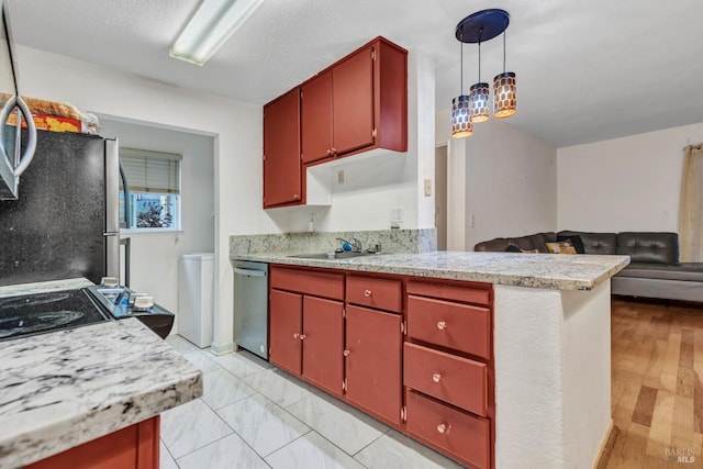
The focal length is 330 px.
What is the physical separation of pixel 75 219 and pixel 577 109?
15.2 ft

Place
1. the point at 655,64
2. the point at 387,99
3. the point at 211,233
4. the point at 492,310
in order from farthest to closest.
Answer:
the point at 211,233 → the point at 655,64 → the point at 387,99 → the point at 492,310

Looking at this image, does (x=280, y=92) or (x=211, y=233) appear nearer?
(x=280, y=92)

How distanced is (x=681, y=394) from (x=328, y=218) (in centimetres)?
263

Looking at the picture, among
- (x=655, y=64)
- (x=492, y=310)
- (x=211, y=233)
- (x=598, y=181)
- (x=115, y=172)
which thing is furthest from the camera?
(x=598, y=181)

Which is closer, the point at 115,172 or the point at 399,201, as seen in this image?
the point at 115,172

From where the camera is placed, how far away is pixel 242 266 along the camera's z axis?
280 cm

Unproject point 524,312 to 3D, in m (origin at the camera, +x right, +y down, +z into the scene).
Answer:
(0.61, 0.28, 1.18)

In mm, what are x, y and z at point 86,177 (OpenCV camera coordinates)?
(-1283, -276, 1607)

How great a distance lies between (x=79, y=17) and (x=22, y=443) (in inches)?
93.4

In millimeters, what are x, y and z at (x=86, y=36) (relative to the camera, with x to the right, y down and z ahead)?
(-1591, -1186, 1994)

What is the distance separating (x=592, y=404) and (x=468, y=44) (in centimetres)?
212

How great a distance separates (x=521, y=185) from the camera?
187 inches

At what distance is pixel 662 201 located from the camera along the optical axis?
5.02 metres

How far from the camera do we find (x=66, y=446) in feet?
1.09

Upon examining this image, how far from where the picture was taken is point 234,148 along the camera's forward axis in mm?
2959

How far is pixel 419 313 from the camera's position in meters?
1.50

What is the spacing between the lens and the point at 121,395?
381 millimetres

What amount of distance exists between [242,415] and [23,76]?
247 cm

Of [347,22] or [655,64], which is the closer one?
[347,22]

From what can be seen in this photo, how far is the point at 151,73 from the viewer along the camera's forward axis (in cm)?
245

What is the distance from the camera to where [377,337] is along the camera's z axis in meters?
1.70

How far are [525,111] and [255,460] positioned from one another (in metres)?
4.11
